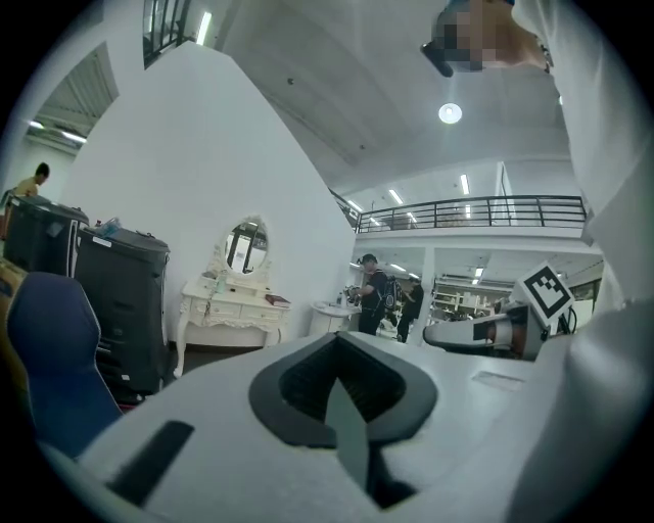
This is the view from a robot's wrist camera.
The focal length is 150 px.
Q1. How far apart are the dressing table at (234, 311) and pixel (366, 132) in real space, point to point? Answer in a sentence.
A1. As the crow flies, the dressing table at (234, 311) to pixel (366, 132) is 5.57 metres.

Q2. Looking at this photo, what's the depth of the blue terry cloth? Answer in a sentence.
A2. I can't see the blue terry cloth here.

